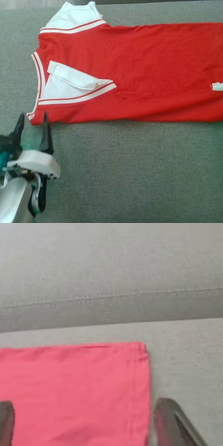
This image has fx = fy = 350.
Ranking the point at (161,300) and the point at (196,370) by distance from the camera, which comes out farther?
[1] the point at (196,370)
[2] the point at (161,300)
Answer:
2
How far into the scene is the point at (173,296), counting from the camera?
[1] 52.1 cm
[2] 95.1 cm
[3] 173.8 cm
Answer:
1
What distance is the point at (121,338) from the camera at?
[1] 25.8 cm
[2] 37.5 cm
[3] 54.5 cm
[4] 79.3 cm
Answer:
2
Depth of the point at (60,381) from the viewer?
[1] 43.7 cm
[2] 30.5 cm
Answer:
2
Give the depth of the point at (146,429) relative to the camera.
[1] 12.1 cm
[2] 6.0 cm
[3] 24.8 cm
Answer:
3
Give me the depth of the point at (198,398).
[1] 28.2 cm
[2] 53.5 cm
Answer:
1
